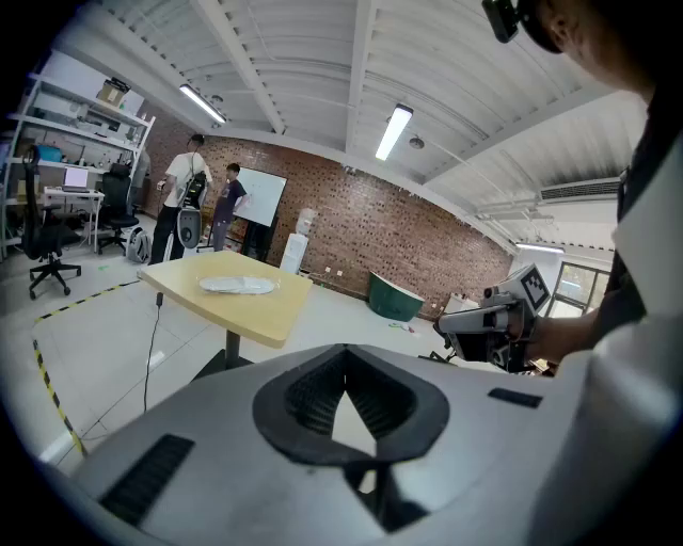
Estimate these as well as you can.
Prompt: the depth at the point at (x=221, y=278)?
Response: ~51.8 centimeters

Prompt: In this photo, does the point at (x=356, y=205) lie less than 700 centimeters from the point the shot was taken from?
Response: yes

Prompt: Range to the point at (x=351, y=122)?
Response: ~188.8 centimeters

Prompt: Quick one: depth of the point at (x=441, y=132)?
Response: ~160.9 centimeters

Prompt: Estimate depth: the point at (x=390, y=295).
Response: ~273.7 centimeters

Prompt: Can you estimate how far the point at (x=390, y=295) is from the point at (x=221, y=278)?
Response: ~260.5 centimeters

